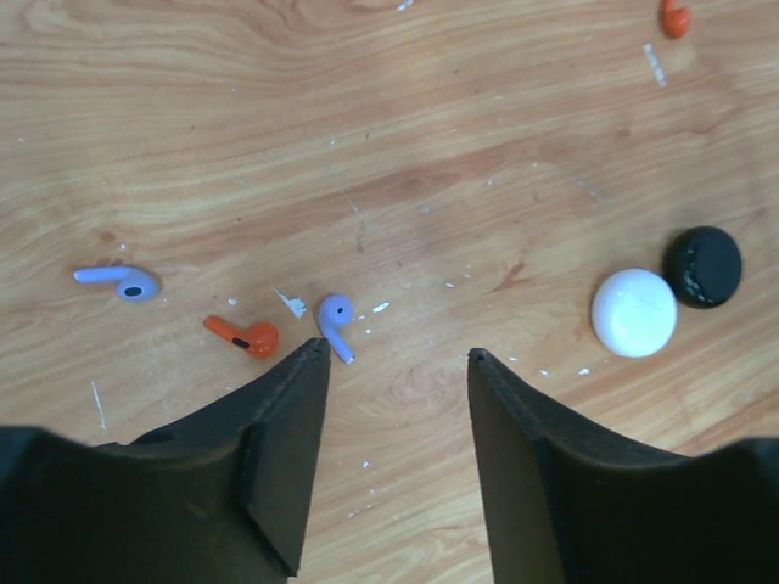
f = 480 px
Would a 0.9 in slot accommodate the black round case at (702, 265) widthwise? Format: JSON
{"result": false}
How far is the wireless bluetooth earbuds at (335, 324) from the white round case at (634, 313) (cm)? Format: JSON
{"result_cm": 16.1}
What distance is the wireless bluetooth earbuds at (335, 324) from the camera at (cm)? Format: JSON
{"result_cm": 22.2}
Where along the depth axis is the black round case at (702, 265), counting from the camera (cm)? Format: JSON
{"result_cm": 27.0}
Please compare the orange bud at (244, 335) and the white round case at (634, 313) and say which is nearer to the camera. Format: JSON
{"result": "orange bud"}
